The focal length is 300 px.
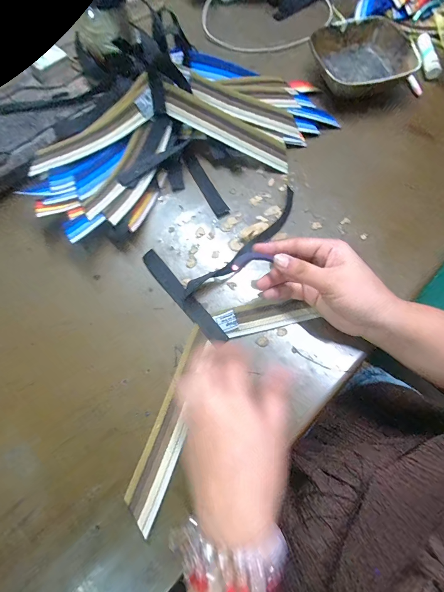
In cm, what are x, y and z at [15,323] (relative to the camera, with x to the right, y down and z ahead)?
(-21.8, 2.9, 32.0)

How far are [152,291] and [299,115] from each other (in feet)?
0.999

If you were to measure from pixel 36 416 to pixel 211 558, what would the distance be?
0.205 m

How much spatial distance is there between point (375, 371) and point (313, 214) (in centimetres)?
23.8

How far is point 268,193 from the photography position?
1.239ft

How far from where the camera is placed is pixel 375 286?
268 millimetres

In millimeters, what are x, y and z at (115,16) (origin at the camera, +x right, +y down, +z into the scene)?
(-129, -340, 369)

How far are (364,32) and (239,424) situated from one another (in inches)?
21.85

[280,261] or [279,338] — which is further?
[279,338]

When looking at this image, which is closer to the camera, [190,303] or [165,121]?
[190,303]

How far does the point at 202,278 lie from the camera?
33.5 centimetres

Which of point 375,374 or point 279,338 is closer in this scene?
point 279,338

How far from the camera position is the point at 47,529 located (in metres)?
0.268

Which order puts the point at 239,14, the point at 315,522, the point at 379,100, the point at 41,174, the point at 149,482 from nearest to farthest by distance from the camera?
the point at 149,482, the point at 315,522, the point at 41,174, the point at 379,100, the point at 239,14

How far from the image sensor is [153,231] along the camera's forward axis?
36.4 centimetres

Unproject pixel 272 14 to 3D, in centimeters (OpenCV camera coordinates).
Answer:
(8.7, -48.5, 52.3)

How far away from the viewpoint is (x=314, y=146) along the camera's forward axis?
0.405 metres

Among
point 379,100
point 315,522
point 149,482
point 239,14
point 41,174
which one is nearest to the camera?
point 149,482

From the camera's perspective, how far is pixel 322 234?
35.4 centimetres

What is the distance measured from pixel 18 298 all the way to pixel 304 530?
1.249 ft

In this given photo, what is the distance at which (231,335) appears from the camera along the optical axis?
1.018 feet

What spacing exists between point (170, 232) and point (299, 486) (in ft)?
1.073

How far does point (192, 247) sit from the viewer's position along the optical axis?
355 mm
